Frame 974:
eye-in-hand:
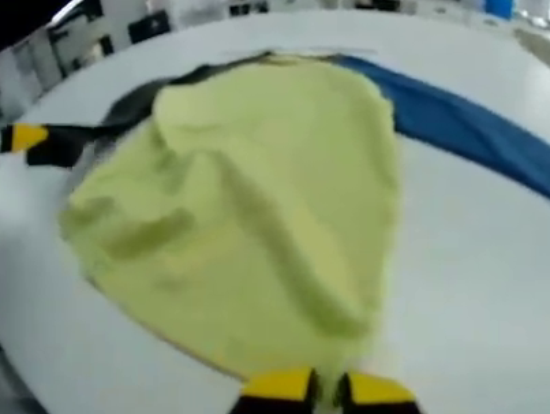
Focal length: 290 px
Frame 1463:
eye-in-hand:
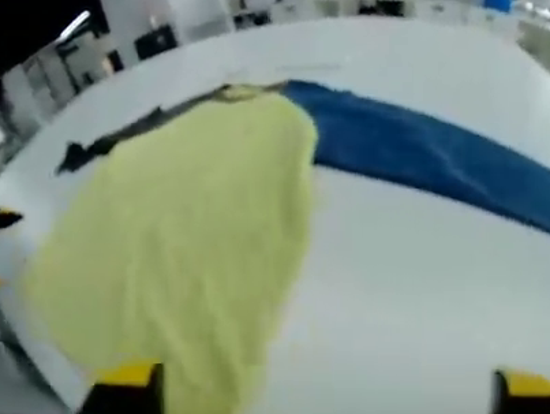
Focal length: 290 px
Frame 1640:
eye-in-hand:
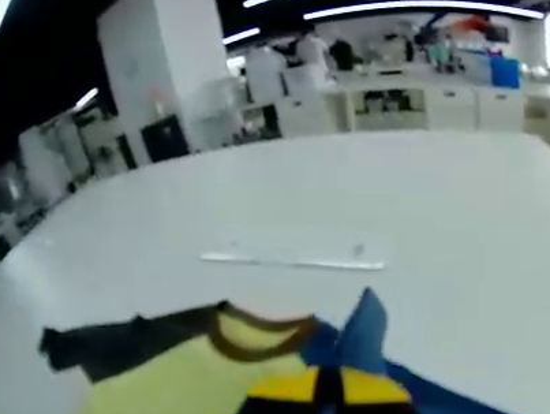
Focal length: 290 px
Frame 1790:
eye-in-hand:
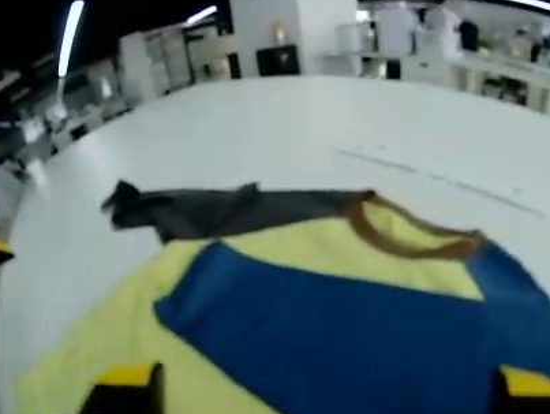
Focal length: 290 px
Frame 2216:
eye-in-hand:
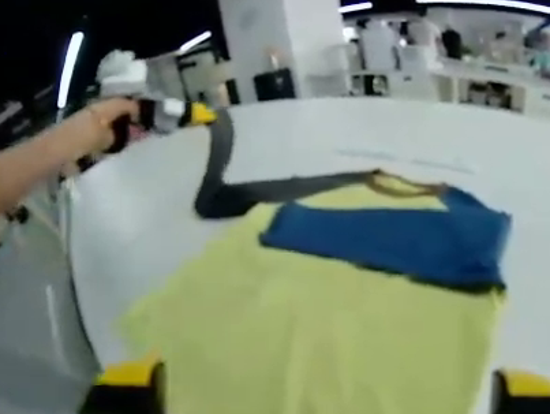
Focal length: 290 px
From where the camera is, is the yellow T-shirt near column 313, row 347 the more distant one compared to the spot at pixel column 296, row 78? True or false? false
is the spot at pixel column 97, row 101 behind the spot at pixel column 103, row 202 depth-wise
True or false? false
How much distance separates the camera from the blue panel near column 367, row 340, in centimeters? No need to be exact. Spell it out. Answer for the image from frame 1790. fifteen centimetres
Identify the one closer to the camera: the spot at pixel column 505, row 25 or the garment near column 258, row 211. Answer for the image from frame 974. the garment near column 258, row 211
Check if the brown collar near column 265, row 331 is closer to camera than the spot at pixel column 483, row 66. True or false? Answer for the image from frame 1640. true
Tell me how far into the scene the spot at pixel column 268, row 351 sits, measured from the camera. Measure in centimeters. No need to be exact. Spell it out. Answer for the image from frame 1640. twenty-six centimetres
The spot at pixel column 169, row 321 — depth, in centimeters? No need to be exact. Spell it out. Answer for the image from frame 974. fourteen centimetres
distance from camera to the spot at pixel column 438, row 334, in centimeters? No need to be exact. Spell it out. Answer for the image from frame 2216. nineteen centimetres
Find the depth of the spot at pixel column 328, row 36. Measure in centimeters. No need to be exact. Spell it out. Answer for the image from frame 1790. two hundred fifty-five centimetres
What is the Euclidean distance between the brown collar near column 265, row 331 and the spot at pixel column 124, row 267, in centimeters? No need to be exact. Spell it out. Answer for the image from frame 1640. thirty-six centimetres
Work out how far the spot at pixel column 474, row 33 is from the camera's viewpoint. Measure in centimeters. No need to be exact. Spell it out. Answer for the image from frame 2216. three hundred sixty-seven centimetres
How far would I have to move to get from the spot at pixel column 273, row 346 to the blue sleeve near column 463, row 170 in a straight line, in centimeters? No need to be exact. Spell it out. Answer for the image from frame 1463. nineteen centimetres
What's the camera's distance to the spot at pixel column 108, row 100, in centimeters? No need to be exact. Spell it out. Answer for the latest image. thirty-one centimetres
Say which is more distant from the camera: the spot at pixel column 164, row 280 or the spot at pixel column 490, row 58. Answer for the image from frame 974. the spot at pixel column 490, row 58
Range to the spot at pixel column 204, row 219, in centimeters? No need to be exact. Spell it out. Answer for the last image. forty-seven centimetres
